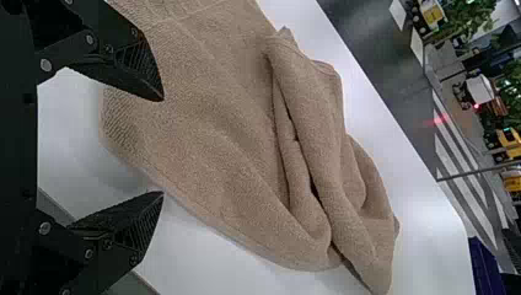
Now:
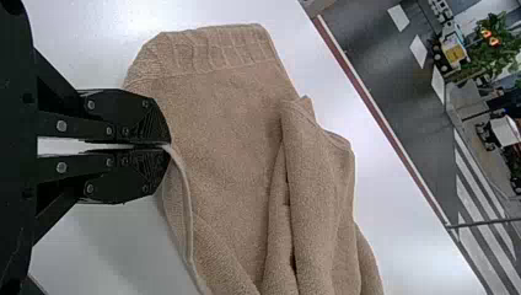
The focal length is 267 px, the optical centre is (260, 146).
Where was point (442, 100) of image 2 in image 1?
[421, 62]
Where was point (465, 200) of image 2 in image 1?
[442, 157]
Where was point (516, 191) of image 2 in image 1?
[489, 146]
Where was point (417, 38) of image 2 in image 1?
[396, 0]
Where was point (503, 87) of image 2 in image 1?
[478, 47]
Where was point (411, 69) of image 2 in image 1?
[390, 30]
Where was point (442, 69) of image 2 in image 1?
[421, 31]
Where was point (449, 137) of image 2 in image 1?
[428, 97]
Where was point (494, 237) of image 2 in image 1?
[468, 188]
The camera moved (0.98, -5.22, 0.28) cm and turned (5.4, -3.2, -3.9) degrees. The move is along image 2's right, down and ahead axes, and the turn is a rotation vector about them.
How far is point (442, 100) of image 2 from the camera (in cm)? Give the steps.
In image 1: (421, 62)
Lens distortion: small
With the camera's turn undone = (421, 62) rotated by (-5.4, 3.2, 3.9) degrees = (443, 98)
Shift in y = 98 − 100 = -2 px, too small to triangulate
Estimated depth ≈ 578.5 cm
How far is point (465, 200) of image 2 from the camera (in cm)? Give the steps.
In image 1: (442, 157)
Lens distortion: small
With the camera's turn undone = (442, 157) rotated by (-5.4, 3.2, 3.9) degrees = (465, 197)
Shift in y = 197 − 200 = -3 px, too small to triangulate
Estimated depth ≈ 394.2 cm
